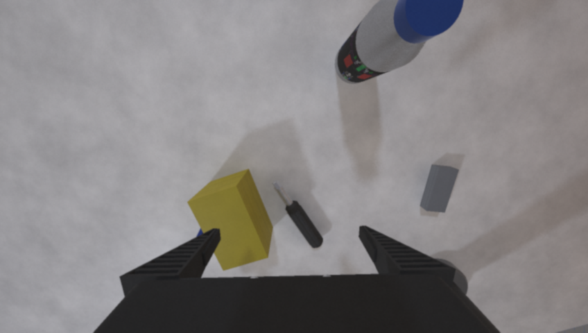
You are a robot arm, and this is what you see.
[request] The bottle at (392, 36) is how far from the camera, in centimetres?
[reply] 12.8 centimetres from the camera.
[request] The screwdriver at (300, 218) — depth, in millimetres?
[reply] About 277 millimetres.
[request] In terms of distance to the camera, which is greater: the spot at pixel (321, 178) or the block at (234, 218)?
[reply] The spot at pixel (321, 178) is the farther one.
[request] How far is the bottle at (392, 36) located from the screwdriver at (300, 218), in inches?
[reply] Looks like 8.6 inches.
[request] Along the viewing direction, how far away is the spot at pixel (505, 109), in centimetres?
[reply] Roughly 26.1 centimetres.
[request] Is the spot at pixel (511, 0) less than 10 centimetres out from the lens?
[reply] no
